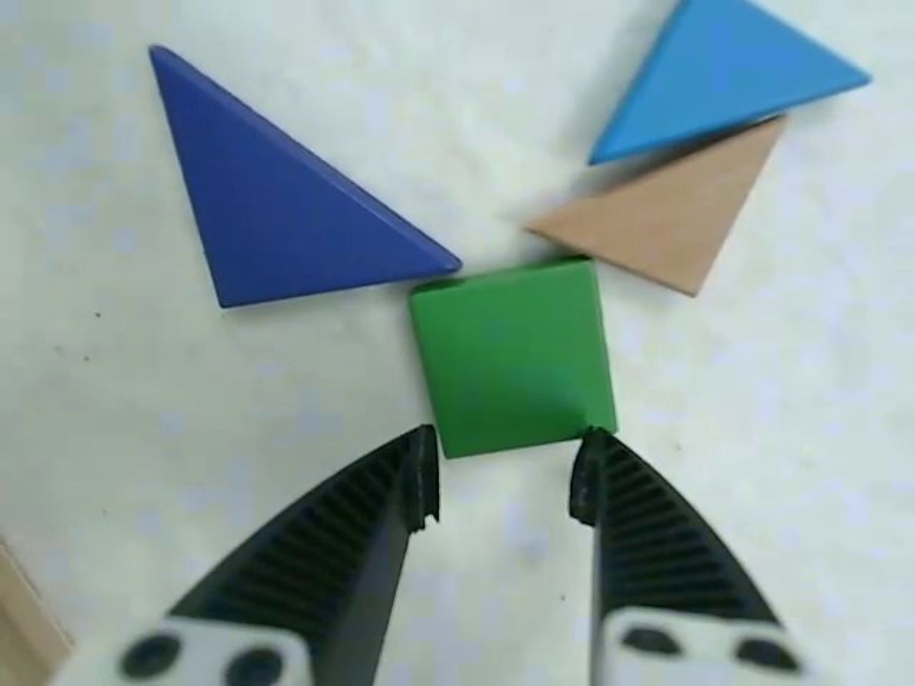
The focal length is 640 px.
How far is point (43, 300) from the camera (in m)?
0.135
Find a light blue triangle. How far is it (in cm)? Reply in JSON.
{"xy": [724, 72], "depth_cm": 10.4}
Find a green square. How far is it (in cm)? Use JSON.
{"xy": [515, 349], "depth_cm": 12.2}
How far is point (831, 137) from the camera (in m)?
0.114
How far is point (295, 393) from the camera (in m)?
0.138
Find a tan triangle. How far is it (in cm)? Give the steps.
Position in the image: (666, 215)
Endpoints: (655, 168), (703, 284)
Apparent span = sqrt((703 - 655)**2 + (284 - 168)**2) = 126 px
True span ~ 2.2 cm
Distance = focal length * true span / apparent span = 640 * 2.2 / 126 = 11.2 cm
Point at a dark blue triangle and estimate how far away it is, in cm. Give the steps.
Position in the image: (279, 193)
Endpoints: (213, 285), (310, 150)
Apparent span = sqrt((310 - 213)**2 + (285 - 150)**2) = 166 px
True span ~ 3.2 cm
Distance = focal length * true span / apparent span = 640 * 3.2 / 166 = 12.3 cm
